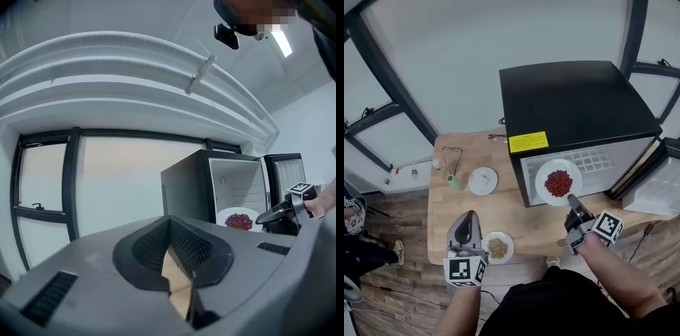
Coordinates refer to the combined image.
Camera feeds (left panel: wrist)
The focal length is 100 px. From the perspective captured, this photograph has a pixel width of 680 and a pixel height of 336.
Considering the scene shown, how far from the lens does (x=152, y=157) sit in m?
1.074

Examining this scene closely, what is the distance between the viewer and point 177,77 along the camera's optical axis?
25.81 inches

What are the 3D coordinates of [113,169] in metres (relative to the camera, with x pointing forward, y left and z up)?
(0.902, 0.539, -0.016)

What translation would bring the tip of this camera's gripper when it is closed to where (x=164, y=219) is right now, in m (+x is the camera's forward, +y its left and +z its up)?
(-0.009, 0.009, -0.002)

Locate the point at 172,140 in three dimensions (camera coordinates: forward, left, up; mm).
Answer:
(1225, -63, 345)

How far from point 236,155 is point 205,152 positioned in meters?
0.147

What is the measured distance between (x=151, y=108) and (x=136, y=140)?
375 mm

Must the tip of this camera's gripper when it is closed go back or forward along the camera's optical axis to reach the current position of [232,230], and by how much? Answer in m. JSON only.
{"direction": "back", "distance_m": 0.043}

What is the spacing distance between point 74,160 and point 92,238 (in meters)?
1.079

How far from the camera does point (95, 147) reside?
2.899 ft

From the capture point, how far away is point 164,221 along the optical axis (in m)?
0.097

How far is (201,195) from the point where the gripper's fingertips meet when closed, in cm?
15.0

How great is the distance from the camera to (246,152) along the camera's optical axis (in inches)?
64.07

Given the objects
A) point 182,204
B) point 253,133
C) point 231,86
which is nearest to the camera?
point 182,204

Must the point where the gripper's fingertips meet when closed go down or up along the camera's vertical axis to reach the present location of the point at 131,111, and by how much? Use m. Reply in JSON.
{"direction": "up", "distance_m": 0.567}

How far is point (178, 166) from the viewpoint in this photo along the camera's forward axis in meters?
0.349

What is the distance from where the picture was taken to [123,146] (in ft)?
3.251

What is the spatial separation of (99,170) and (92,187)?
0.179 metres

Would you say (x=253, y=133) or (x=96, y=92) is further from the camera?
(x=253, y=133)

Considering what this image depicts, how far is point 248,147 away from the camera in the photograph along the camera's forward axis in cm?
157.7

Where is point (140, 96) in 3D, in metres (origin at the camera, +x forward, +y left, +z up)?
(0.817, 0.261, 0.697)

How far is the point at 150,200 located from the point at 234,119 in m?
1.623

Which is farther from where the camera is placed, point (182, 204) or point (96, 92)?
point (96, 92)

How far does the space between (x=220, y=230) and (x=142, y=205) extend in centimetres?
94.8

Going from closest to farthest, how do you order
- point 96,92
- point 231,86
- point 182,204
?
point 182,204 → point 96,92 → point 231,86

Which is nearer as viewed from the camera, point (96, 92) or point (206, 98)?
point (96, 92)

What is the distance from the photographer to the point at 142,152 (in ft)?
3.441
